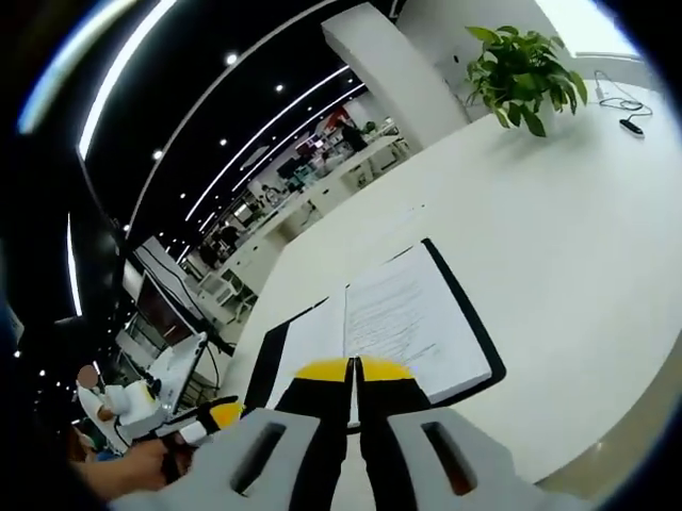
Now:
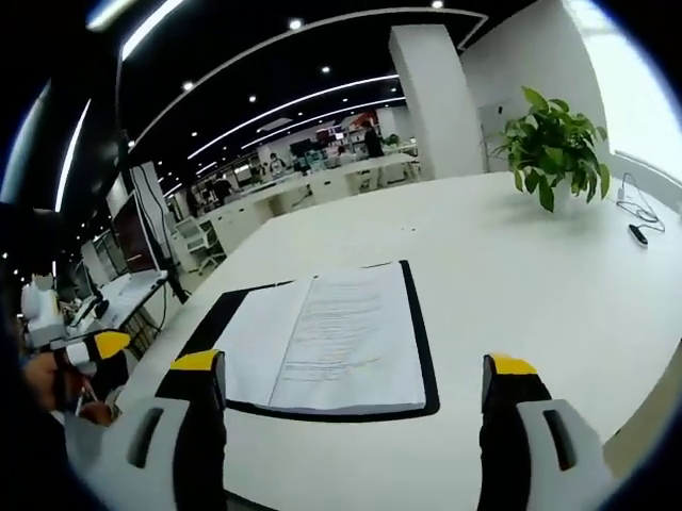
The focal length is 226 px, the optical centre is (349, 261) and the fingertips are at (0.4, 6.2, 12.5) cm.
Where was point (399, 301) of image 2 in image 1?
[434, 281]
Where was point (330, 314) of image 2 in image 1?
[374, 317]
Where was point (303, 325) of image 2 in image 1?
[351, 337]
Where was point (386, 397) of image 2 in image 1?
[454, 378]
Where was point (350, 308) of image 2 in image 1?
[390, 304]
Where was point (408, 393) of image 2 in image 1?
[473, 367]
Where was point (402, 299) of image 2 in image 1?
[437, 278]
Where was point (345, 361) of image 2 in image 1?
[404, 357]
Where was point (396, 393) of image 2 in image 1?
[462, 371]
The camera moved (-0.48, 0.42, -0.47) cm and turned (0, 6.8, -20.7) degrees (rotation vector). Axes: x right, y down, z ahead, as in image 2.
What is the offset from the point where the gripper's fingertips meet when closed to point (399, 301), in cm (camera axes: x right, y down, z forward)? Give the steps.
Same point in image 1: (434, 281)
Lens distortion: small
With the camera's turn undone = (434, 281) rotated by (0, -6.8, 20.7) degrees = (393, 303)
Parallax in x = 393 − 399 = -6 px, too small to triangulate
Depth ≈ 34.3 cm
Right of the camera ≈ 7.7 cm
Down from the camera ≈ 6.3 cm
From the fingertips = (right, down, depth) − fingertips = (7.7, 6.3, 34.3) − (0.4, 6.2, 12.5) = (7.3, 0.1, 21.8) cm
If I closed now, would that point be between the fingertips? no
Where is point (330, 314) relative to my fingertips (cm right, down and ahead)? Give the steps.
Same point in image 1: (374, 317)
Lens distortion: small
With the camera's turn undone = (374, 317) rotated by (0, -6.8, 20.7) degrees = (326, 317)
Parallax in x = 326 − 330 = -4 px, too small to triangulate
Depth ≈ 35.8 cm
Right of the camera ≈ -3.0 cm
Down from the camera ≈ 8.6 cm
From the fingertips = (right, down, depth) − fingertips = (-3.0, 8.6, 35.8) − (0.4, 6.2, 12.5) = (-3.4, 2.4, 23.3) cm
If I closed now, would that point be between the fingertips? no
